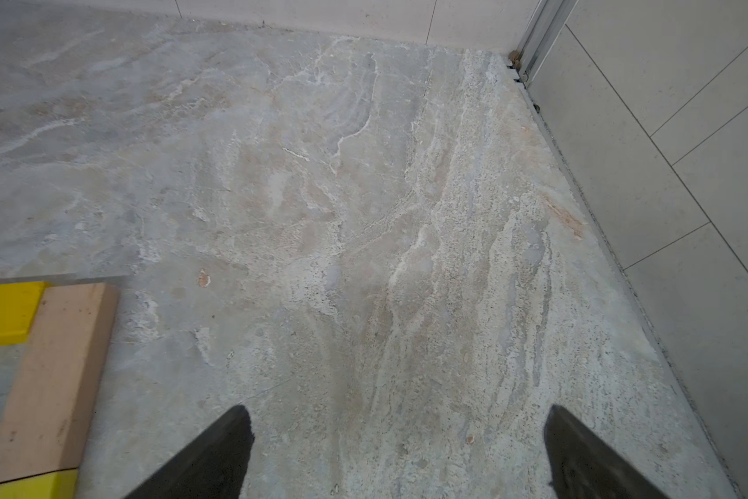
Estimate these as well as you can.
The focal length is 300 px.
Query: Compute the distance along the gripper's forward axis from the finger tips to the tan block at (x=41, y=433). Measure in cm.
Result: 3.1 cm.
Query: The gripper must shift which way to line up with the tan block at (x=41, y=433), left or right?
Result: Left.
